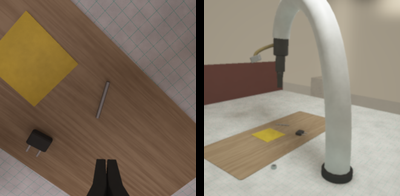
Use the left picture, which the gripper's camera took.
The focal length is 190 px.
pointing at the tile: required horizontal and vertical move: 0.103 meters to the left, 0.046 meters up.
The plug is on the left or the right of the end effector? Left.
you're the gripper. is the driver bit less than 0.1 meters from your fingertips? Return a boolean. False
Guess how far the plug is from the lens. Approximately 0.312 meters.
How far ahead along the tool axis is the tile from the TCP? Approximately 0.173 meters.
